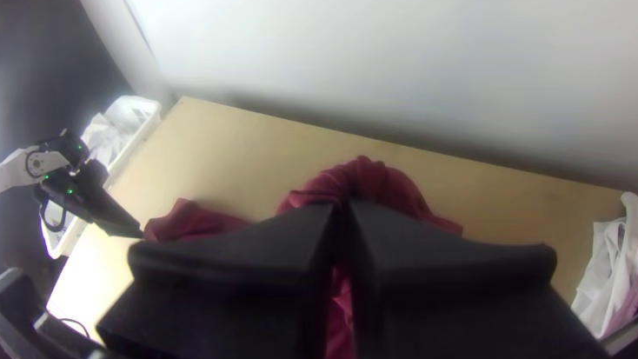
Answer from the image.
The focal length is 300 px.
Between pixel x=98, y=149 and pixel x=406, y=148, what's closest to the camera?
pixel x=406, y=148

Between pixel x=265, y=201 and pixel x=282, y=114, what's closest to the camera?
pixel x=265, y=201

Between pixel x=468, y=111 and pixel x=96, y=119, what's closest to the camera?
pixel x=468, y=111

